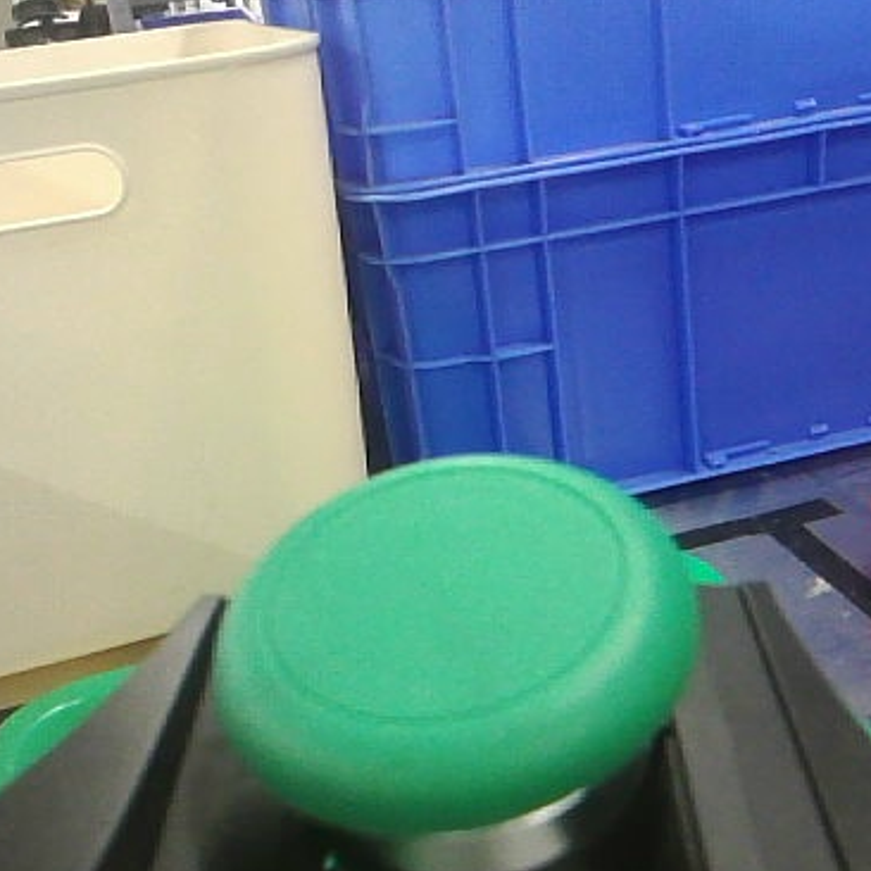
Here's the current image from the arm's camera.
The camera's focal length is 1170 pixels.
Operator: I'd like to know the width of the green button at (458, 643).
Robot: The physical width of the green button at (458, 643) comes out to 4 cm.
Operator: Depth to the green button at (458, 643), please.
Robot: The range from the camera to the green button at (458, 643) is 9 cm.
